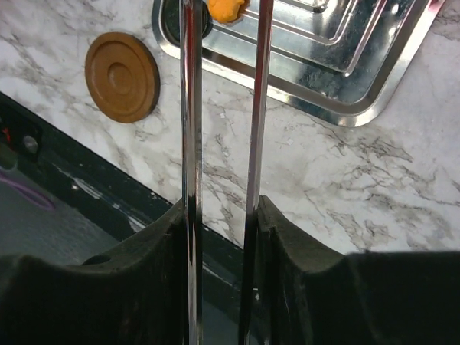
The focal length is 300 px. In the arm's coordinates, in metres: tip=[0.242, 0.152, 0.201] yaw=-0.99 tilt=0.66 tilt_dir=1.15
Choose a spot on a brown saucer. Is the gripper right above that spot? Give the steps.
Brown saucer: at (122, 70)
Going straight down, the gripper lands at: (298, 124)
Error right in the picture: about -0.220 m
Error up in the picture: about 0.051 m
Picture right, in the arm's axes = (cos(yaw), sin(yaw)) = (cos(-0.99), sin(-0.99)) = (0.549, -0.836)
Picture up, in the arm's axes = (-sin(yaw), cos(yaw)) = (0.836, 0.549)
Move = error right * picture right + error up * picture up = -0.220 * (0.549, -0.836) + 0.051 * (0.836, 0.549) = (-0.078, 0.212) m
New position = tip + move = (0.242, 0.152) + (-0.078, 0.212) = (0.164, 0.364) m
Distance to move = sqrt((-0.078)^2 + 0.212^2) = 0.226 m
Lined up (within 0.02 m)? 0.226 >= 0.02, so no
